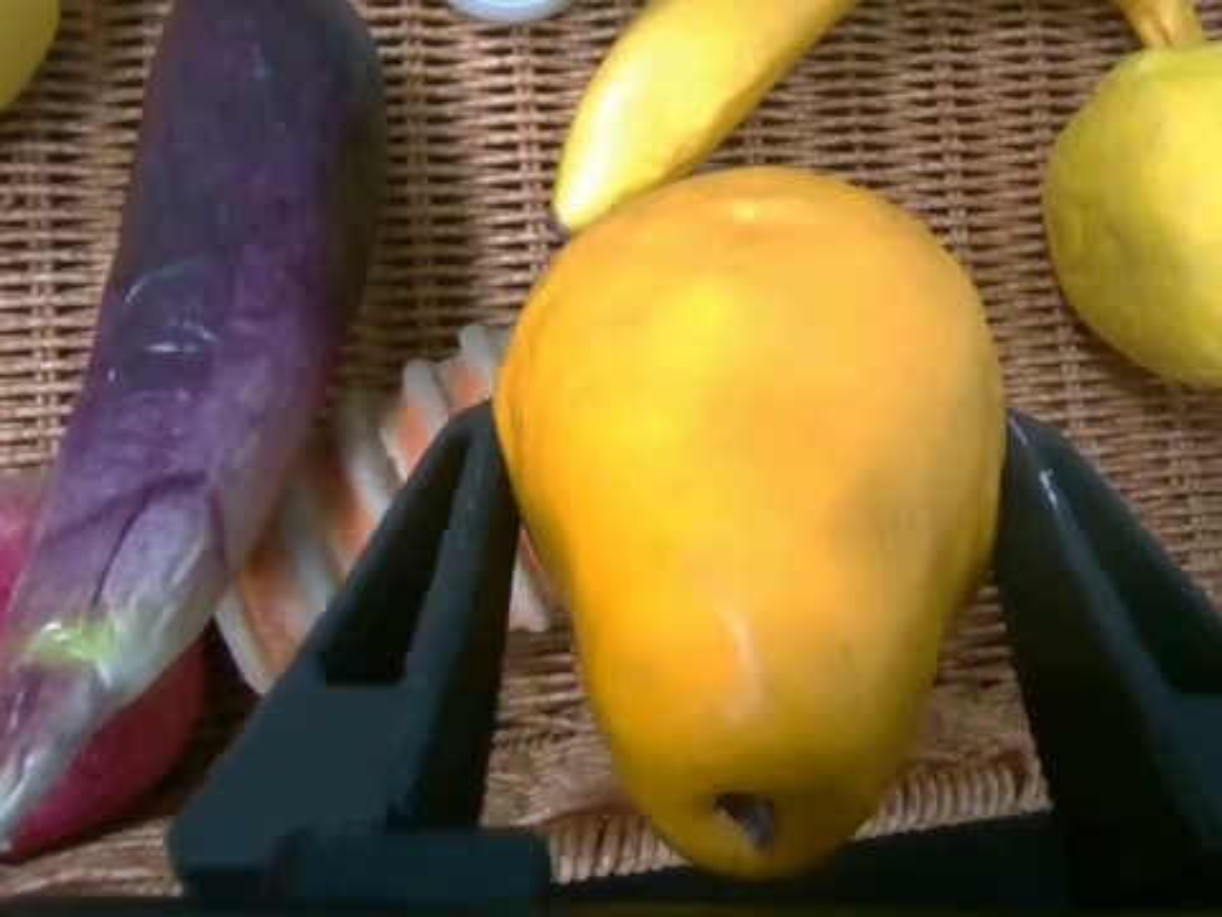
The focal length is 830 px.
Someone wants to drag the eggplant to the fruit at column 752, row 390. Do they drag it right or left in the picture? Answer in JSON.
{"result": "right"}
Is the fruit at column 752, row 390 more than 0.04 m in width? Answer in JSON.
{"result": true}
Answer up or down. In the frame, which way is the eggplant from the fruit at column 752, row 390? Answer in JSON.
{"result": "up"}
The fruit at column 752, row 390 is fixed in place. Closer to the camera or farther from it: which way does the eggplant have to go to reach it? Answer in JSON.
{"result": "closer"}
